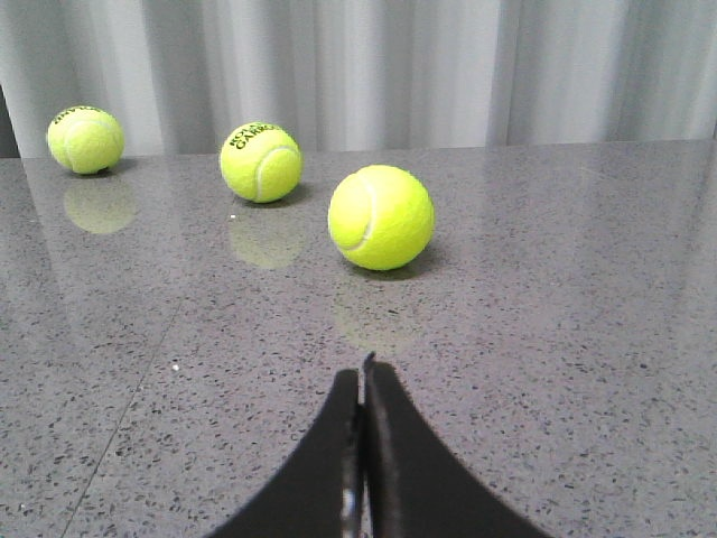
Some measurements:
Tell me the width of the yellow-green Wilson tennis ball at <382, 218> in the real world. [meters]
Approx. 0.061 m
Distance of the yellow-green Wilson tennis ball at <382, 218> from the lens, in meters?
Approx. 0.299 m
